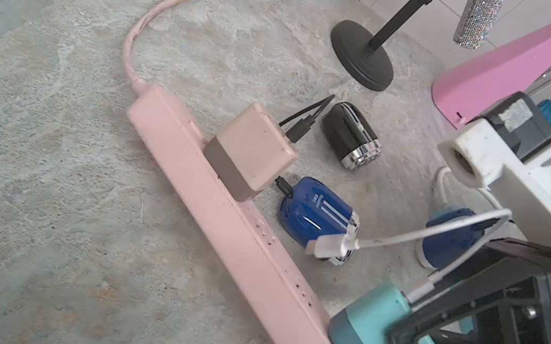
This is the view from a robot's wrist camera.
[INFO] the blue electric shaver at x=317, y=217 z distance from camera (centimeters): 28.9
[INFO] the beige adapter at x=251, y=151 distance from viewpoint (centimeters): 21.7
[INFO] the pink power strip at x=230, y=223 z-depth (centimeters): 21.9
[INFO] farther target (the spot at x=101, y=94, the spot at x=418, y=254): spot at x=418, y=254
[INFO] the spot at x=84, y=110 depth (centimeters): 23.5
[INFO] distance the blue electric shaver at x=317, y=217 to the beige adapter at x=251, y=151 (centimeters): 9.9
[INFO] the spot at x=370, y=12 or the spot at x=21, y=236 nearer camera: spot at x=21, y=236
